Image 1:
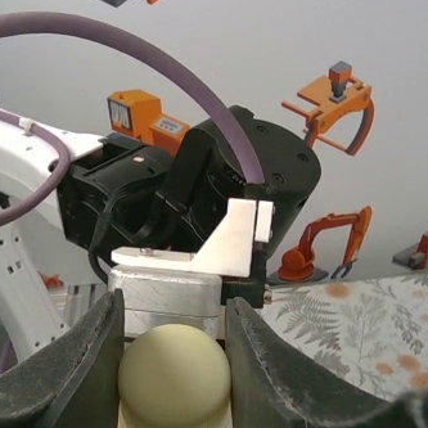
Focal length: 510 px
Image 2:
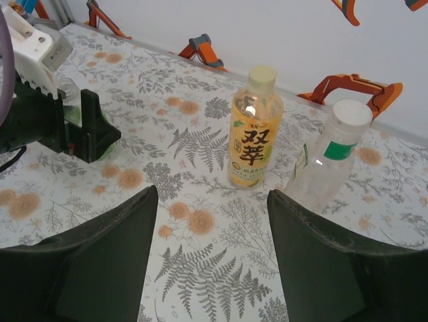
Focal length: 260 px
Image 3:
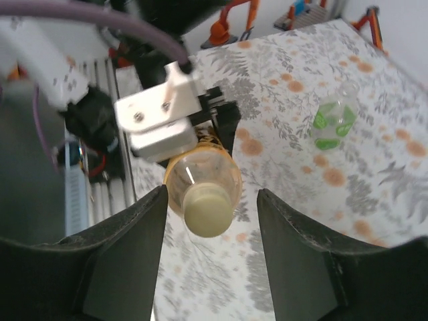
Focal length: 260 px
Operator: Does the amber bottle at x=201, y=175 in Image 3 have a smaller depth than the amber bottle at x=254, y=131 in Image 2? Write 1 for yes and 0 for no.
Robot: 1
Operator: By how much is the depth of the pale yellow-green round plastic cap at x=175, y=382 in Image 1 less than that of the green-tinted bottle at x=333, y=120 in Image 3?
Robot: 13.3 in
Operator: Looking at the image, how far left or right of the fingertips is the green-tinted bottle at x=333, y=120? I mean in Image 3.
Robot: Right: 8.2 in
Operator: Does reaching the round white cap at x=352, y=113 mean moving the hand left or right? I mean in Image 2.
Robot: Right
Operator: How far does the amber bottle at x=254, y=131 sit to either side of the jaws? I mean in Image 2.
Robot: Right: 1.9 in
